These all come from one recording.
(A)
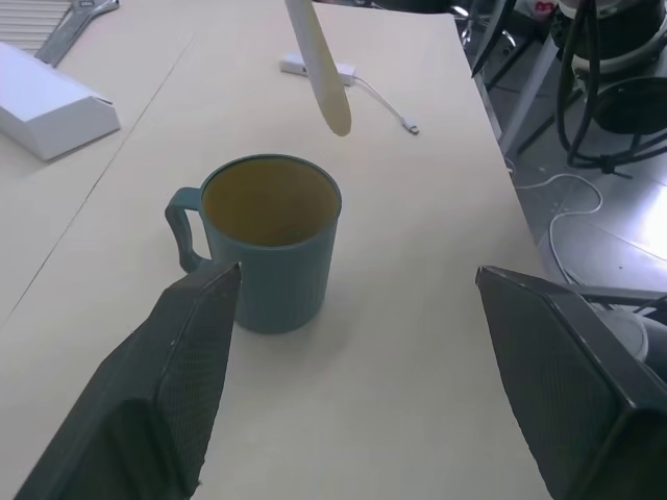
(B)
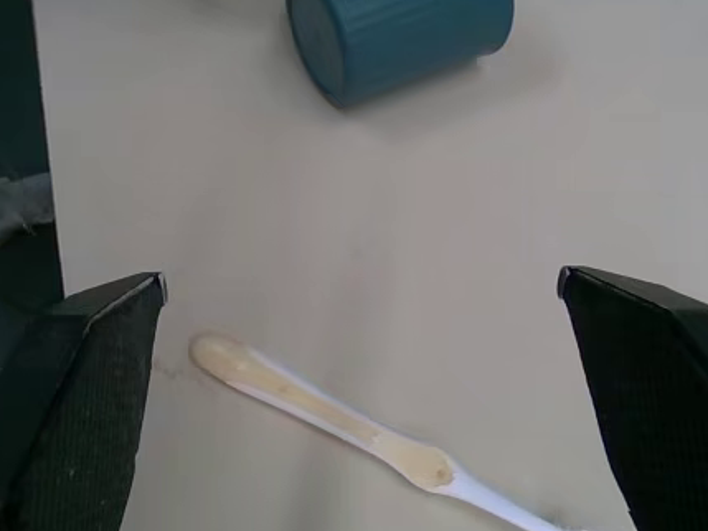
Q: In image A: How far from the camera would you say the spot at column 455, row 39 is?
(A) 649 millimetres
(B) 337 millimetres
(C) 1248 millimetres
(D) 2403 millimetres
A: A
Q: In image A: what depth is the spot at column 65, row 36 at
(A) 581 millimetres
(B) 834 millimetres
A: A
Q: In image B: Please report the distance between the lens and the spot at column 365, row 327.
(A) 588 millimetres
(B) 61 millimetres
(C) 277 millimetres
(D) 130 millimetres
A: C
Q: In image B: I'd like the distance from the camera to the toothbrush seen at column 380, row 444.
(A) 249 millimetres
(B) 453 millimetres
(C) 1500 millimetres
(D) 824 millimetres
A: A
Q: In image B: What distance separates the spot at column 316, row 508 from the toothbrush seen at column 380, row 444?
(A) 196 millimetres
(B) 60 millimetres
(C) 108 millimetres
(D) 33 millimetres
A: D
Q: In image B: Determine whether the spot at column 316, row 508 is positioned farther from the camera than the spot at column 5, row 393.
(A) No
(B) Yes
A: B
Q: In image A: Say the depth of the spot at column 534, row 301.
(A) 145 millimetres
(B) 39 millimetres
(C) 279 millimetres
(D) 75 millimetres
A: D
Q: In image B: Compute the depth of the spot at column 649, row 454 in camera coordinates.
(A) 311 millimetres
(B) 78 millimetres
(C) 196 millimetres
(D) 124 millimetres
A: B
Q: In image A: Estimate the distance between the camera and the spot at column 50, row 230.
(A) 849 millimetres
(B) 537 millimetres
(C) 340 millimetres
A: C
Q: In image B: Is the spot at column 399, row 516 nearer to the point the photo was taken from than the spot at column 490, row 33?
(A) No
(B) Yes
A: B
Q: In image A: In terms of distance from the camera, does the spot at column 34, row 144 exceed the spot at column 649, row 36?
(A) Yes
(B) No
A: A
